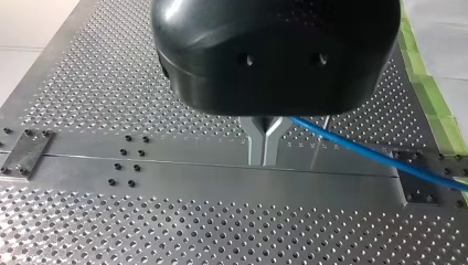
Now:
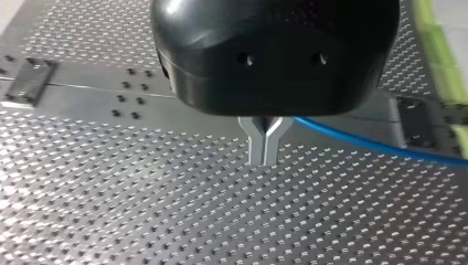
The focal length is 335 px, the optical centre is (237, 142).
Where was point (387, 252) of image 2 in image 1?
out of view
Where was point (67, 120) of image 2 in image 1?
[63, 193]
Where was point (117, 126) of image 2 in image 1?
[113, 196]
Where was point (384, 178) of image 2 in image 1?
[389, 239]
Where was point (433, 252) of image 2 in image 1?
out of view
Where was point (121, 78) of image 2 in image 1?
[119, 146]
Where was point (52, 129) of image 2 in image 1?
[47, 203]
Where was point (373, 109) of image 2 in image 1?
[371, 165]
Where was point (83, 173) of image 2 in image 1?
[76, 249]
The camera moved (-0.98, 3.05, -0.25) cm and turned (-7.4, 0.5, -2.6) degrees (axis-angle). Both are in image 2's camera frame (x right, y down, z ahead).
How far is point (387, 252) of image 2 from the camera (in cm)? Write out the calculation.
Same point in image 1: out of view, so can't triangulate
Depth ≈ 42.8 cm
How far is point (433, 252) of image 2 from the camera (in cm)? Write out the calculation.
Same point in image 1: out of view, so can't triangulate
Depth ≈ 43.1 cm
